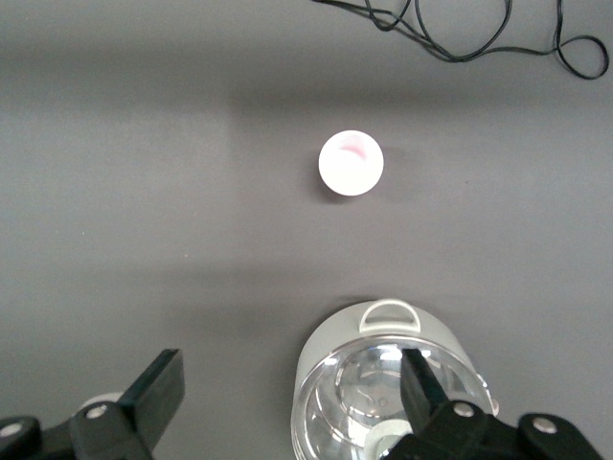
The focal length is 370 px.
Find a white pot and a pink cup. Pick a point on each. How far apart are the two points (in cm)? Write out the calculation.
White pot: pixel (383, 384), depth ≈ 54.9 cm
Pink cup: pixel (351, 161), depth ≈ 52.3 cm
Difference in the image plane ≈ 33.0 cm
Depth difference = 54.9 - 52.3 = 2.6 cm
Total distance = √(difference in the image plane² + depth difference²) = √(33.0² + 2.6²) = 33.1 cm
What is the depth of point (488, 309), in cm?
54.7
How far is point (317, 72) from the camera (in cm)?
51.5
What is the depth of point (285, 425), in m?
0.592
